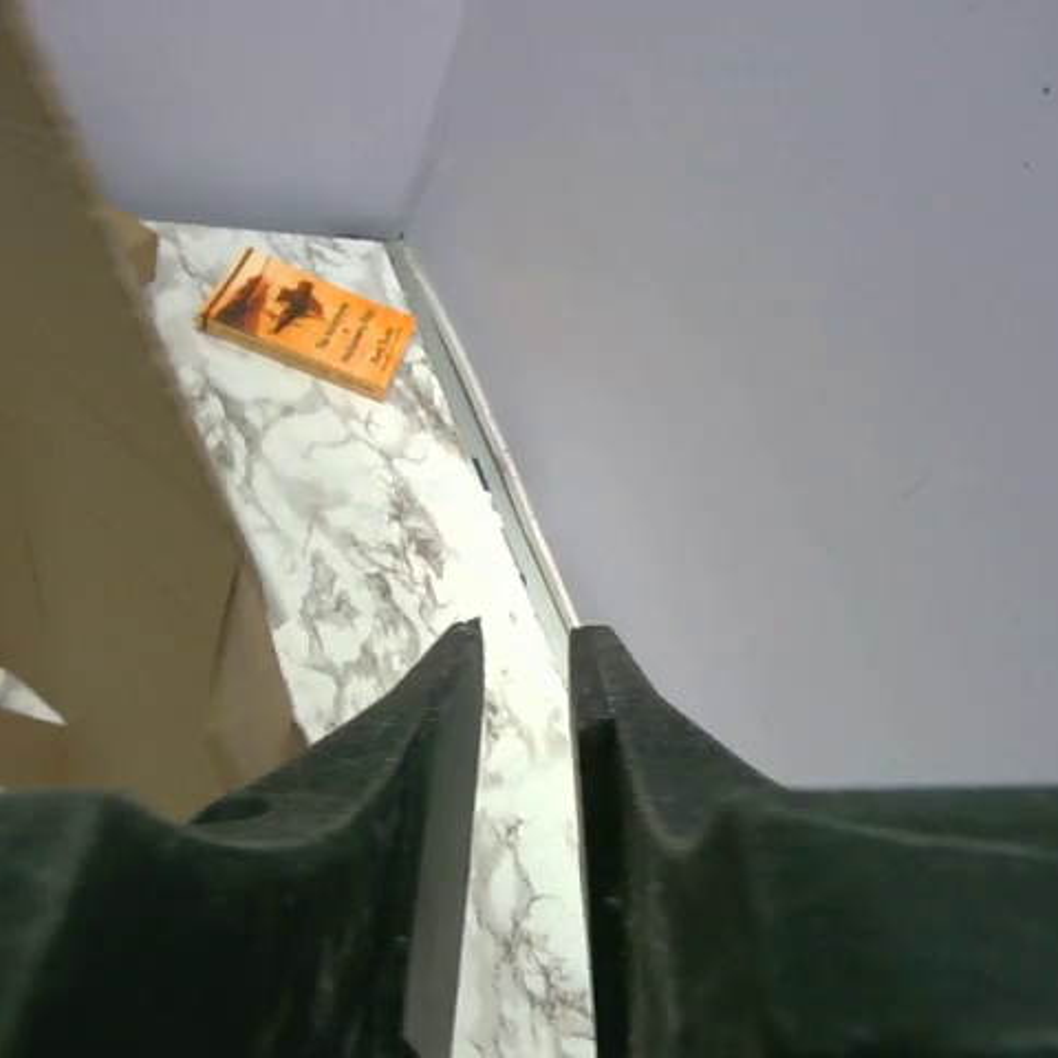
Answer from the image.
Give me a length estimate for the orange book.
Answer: 173 millimeters
